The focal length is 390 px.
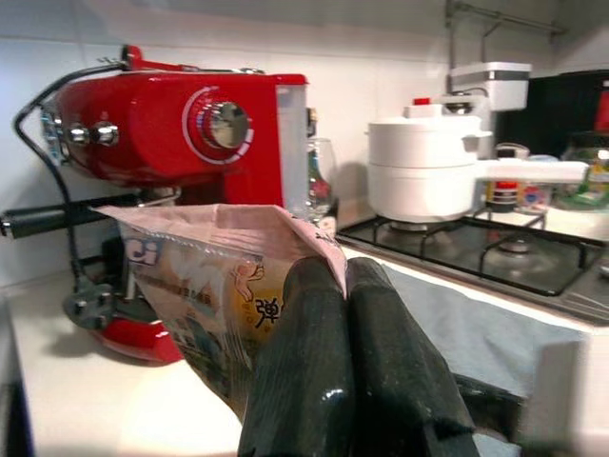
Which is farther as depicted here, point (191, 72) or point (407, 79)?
point (407, 79)

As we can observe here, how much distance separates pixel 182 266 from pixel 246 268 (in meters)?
0.031

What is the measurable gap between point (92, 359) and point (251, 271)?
373mm

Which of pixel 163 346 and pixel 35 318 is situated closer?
pixel 163 346

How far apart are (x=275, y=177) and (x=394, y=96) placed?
544 mm

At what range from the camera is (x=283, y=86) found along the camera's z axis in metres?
0.413

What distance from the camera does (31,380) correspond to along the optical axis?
0.380 meters

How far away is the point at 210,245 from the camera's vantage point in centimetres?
13.1

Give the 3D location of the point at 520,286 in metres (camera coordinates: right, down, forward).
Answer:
(0.272, 0.072, 0.484)

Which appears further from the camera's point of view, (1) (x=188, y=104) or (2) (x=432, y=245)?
(2) (x=432, y=245)

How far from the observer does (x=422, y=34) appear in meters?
0.882

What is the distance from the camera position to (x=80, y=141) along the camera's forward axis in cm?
33.6

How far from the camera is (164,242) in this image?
0.143 m

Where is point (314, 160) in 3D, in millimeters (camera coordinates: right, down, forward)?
(16, -110, 625)

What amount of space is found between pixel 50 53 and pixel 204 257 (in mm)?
466

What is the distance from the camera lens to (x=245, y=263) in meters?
0.122

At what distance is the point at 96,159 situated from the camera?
0.354m
